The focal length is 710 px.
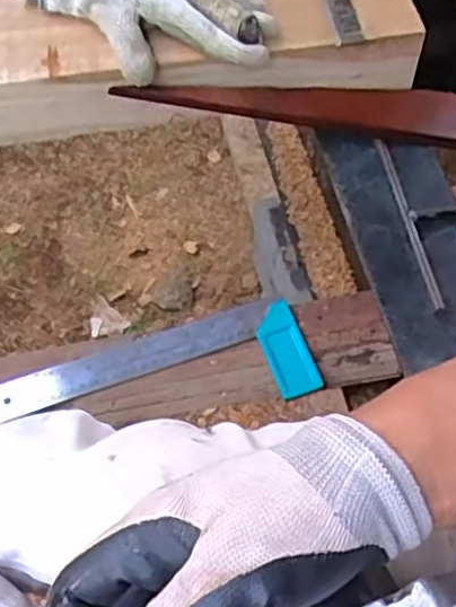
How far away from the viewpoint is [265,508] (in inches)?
9.08

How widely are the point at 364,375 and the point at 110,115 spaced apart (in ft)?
1.132

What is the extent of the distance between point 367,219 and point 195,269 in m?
1.134

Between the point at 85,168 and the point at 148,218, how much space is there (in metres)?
0.239

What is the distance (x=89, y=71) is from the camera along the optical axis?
634 millimetres

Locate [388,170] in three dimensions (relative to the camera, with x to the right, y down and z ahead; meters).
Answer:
(0.147, -0.120, 0.663)

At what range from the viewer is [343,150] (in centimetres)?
68.2

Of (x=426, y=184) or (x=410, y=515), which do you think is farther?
(x=426, y=184)

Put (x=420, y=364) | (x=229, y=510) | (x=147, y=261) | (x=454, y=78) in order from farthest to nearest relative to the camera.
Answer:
(x=147, y=261)
(x=454, y=78)
(x=420, y=364)
(x=229, y=510)

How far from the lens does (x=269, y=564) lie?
218 mm

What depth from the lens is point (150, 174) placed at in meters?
1.956

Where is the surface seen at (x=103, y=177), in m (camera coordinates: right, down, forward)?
(-0.331, -0.331, 1.920)

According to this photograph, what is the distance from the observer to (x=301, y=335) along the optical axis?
0.700 meters

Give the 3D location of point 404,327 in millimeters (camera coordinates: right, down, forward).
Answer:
(144, 20, 576)

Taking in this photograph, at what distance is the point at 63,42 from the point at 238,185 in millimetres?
1217

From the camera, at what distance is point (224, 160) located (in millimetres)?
1958

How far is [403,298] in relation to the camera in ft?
1.959

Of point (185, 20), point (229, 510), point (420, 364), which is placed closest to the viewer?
point (229, 510)

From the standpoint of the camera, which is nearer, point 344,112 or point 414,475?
point 414,475

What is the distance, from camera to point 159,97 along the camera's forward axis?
644mm

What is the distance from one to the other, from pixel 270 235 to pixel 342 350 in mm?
809

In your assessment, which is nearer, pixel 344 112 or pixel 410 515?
pixel 410 515

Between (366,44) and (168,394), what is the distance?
0.370 meters
